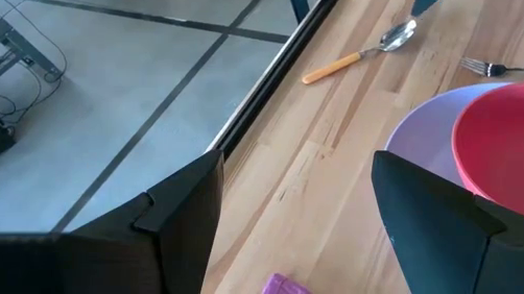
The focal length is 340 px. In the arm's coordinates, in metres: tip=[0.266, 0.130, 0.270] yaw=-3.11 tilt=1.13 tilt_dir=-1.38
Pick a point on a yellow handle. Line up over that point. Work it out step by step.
Yellow handle: at (332, 69)
Spot straight below the gripper: below the image
Gap right in the image ≈ -0.006 m
Gap up in the image ≈ 0.353 m
Image right, in the arm's axes = (cos(yaw), sin(yaw)) = (cos(-3.11), sin(-3.11)) = (-1.000, -0.032)
Image up, in the arm's axes = (-sin(yaw), cos(yaw)) = (0.032, -1.000)
Move = gap right × image right + gap up × image up = -0.006 × (-1.000, -0.032) + 0.353 × (0.032, -1.000) = (0.017, -0.353) m
Goal = tip + move = (0.266, 0.130) + (0.017, -0.353) = (0.283, -0.223) m
Length of the move = √(0.017² + (-0.353)²) = 0.353 m
Lined up before moving (within 0.02 m)? 0.353 ≥ 0.02, so no
